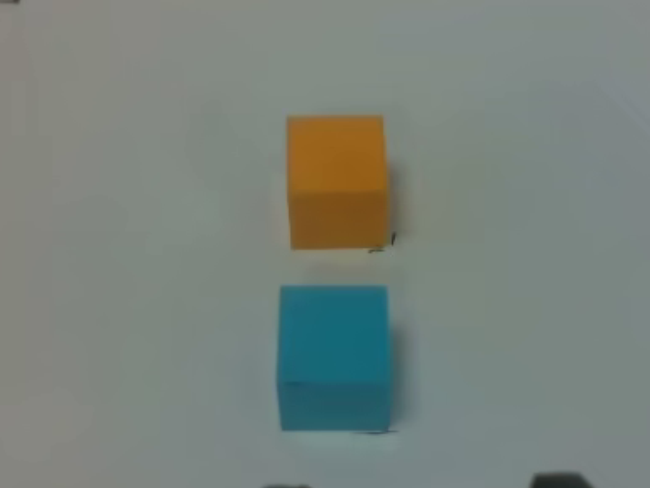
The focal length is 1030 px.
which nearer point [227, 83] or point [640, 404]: point [640, 404]
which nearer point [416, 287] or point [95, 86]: point [416, 287]
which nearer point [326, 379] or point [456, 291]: point [326, 379]
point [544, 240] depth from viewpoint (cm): 44
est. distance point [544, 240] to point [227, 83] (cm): 17
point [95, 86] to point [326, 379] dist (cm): 21
